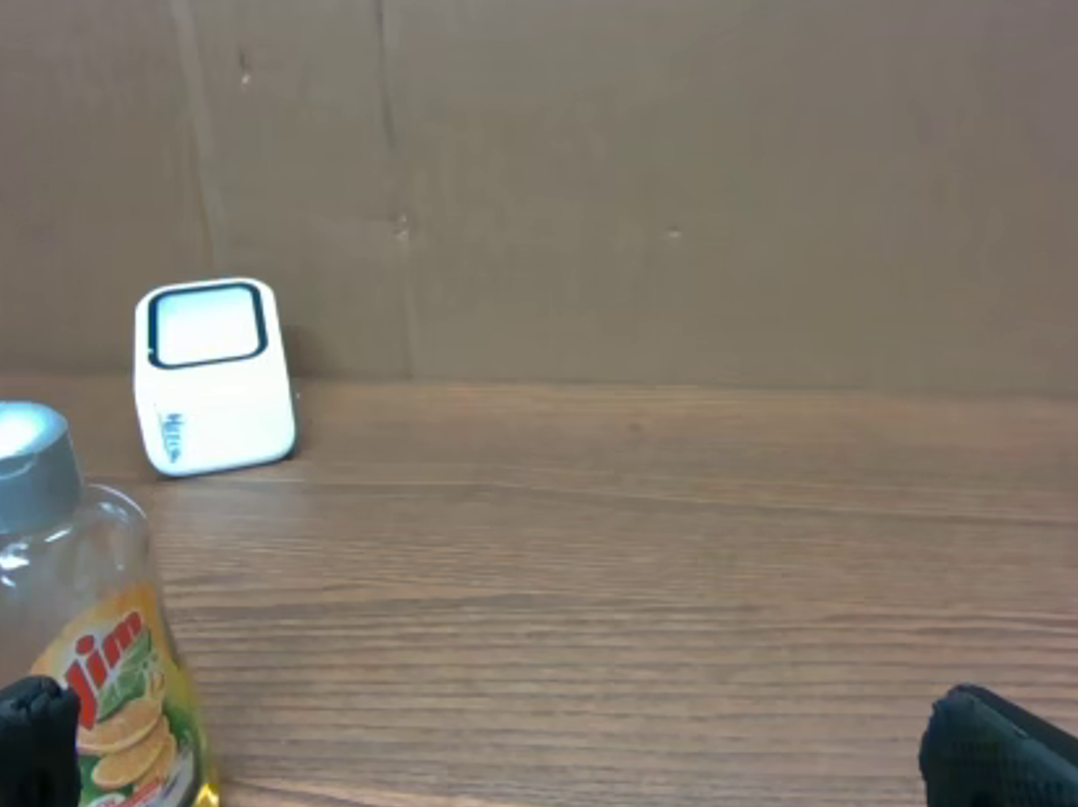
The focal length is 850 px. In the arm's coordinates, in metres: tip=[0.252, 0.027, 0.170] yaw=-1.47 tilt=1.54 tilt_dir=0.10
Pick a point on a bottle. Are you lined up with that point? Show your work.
Bottle: at (48, 589)
Going straight down, the gripper lands: below the image
Offset right in the image ≈ -0.131 m
Offset up in the image ≈ 0.111 m
Image right, in the arm's axes = (cos(yaw), sin(yaw)) = (cos(-1.47), sin(-1.47)) = (0.101, -0.995)
Image up, in the arm's axes = (-sin(yaw), cos(yaw)) = (0.995, 0.101)
Move = offset right × image right + offset up × image up = -0.131 × (0.101, -0.995) + 0.111 × (0.995, 0.101) = (0.097, 0.142) m
Target = tip + move = (0.252, 0.027) + (0.097, 0.142) = (0.349, 0.169) m
Distance to move = √(0.097² + 0.142²) = 0.172 m
Lined up (within 0.02 m)? 0.172 ≥ 0.02, so no
